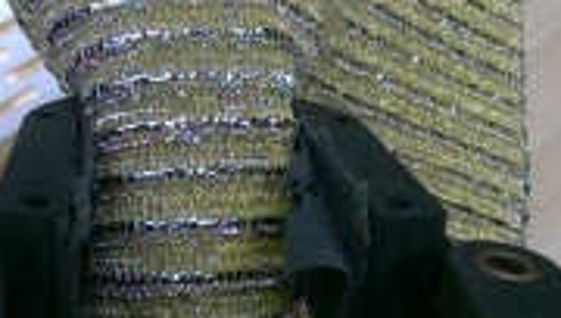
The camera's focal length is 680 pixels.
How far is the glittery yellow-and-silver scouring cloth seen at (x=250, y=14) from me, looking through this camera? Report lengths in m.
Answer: Roughly 0.100 m
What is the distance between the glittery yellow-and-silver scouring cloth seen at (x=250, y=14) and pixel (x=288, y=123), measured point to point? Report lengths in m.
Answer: Roughly 0.017 m
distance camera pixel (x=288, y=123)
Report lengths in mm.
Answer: Roughly 99 mm
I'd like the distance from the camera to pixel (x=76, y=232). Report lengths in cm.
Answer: Roughly 7.7 cm
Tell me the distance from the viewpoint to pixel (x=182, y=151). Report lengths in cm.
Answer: Roughly 9.3 cm
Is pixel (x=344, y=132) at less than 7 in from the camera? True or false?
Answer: True
